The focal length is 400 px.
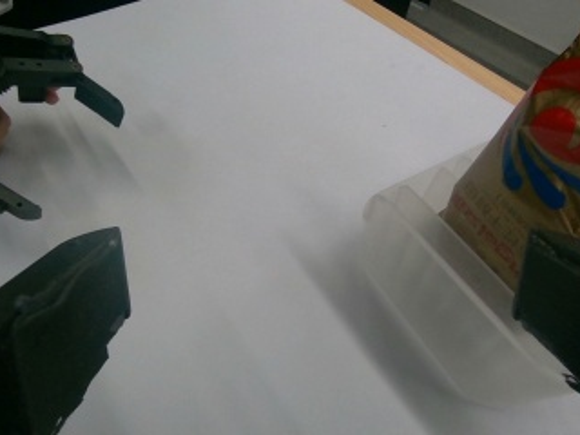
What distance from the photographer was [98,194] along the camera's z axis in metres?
0.319

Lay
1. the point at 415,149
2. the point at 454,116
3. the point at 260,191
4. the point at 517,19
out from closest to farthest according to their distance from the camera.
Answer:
the point at 260,191, the point at 415,149, the point at 454,116, the point at 517,19

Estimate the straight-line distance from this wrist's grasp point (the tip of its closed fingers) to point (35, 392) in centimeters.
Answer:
7.4

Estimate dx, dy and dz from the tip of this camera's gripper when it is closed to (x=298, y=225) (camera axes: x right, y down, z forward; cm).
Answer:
(-0.1, 0.0, 19.2)

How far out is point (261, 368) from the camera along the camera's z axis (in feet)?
0.798

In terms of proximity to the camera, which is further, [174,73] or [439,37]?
[439,37]

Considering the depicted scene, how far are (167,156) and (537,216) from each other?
28.1cm

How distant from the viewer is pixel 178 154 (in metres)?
0.346

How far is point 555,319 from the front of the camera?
0.248ft

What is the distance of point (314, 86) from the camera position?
40.5 cm

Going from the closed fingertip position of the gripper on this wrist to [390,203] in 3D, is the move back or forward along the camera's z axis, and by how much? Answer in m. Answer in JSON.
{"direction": "forward", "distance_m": 0.088}

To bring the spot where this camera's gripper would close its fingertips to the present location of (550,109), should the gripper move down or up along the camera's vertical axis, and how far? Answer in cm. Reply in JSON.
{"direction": "up", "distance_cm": 4.8}

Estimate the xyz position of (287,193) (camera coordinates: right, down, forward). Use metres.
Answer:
(-0.002, -0.020, 0.323)

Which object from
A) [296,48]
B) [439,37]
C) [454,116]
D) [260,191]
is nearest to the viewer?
[260,191]

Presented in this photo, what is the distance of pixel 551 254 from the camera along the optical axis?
7.6 centimetres

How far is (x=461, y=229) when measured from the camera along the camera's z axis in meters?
0.218

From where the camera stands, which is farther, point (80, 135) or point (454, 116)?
point (454, 116)

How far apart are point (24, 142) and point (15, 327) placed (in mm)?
367

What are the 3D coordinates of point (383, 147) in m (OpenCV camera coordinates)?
(0.084, -0.063, 0.356)

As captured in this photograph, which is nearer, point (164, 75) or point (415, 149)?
point (415, 149)

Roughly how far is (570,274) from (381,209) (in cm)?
14.0

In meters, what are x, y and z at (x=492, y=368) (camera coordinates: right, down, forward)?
(0.098, 0.073, 0.191)

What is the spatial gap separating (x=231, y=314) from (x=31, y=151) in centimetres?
24.0

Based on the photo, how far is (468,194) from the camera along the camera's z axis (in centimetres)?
20.2

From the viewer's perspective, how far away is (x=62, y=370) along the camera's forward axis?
63 millimetres

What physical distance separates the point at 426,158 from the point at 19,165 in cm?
35.4

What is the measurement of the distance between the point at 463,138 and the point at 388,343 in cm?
21.3
